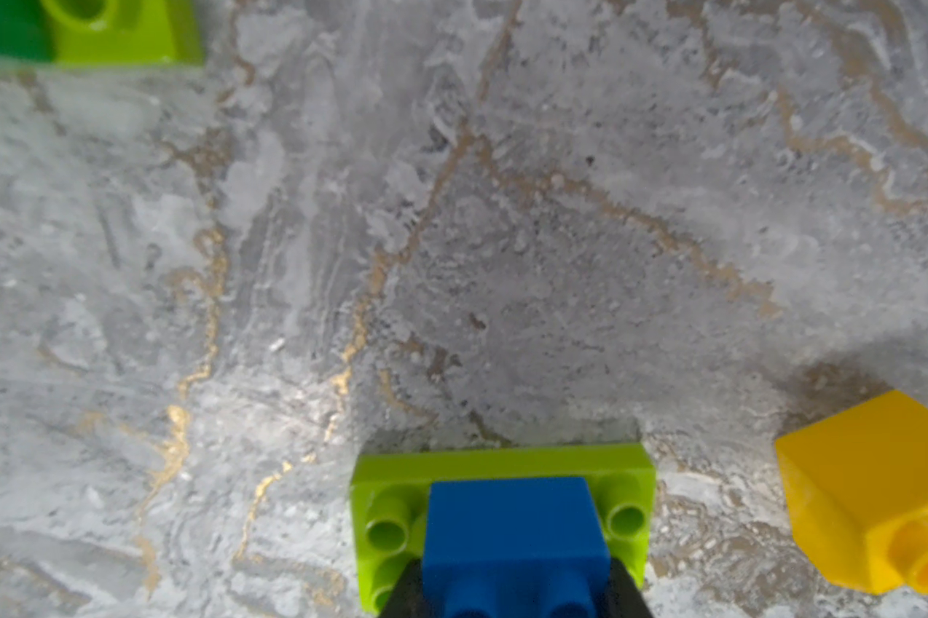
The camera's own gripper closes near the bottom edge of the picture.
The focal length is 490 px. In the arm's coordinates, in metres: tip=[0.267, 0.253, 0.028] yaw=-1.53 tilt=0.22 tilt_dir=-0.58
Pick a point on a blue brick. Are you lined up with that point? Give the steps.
Blue brick: pixel (513, 545)
Going straight down, the gripper lands at: (521, 589)
Gap right in the picture ≈ -0.003 m
Gap up in the picture ≈ 0.017 m
Picture right, in the arm's axes = (cos(yaw), sin(yaw)) = (cos(-1.53), sin(-1.53)) = (0.041, -0.999)
Picture up, in the arm's axes = (-sin(yaw), cos(yaw)) = (0.999, 0.041)
Move = gap right × picture right + gap up × picture up = -0.003 × (0.041, -0.999) + 0.017 × (0.999, 0.041) = (0.017, 0.004) m
Goal = tip + move = (0.267, 0.253) + (0.017, 0.004) = (0.284, 0.257) m
Distance to move = √(0.017² + 0.004²) = 0.017 m
Lined up (within 0.02 m)? 0.017 < 0.02, so yes
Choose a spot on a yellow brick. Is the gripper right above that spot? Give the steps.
Yellow brick: pixel (906, 496)
Going straight down, the gripper lands at: (521, 589)
Gap right in the picture ≈ 0.073 m
Gap up in the picture ≈ 0.018 m
Picture right, in the arm's axes = (cos(yaw), sin(yaw)) = (cos(-1.53), sin(-1.53)) = (0.041, -0.999)
Picture up, in the arm's axes = (-sin(yaw), cos(yaw)) = (0.999, 0.041)
Move = gap right × picture right + gap up × picture up = 0.073 × (0.041, -0.999) + 0.018 × (0.999, 0.041) = (0.021, -0.072) m
Goal = tip + move = (0.267, 0.253) + (0.021, -0.072) = (0.288, 0.181) m
Distance to move = √(0.021² + (-0.072)²) = 0.075 m
Lined up (within 0.02 m)? 0.075 ≥ 0.02, so no
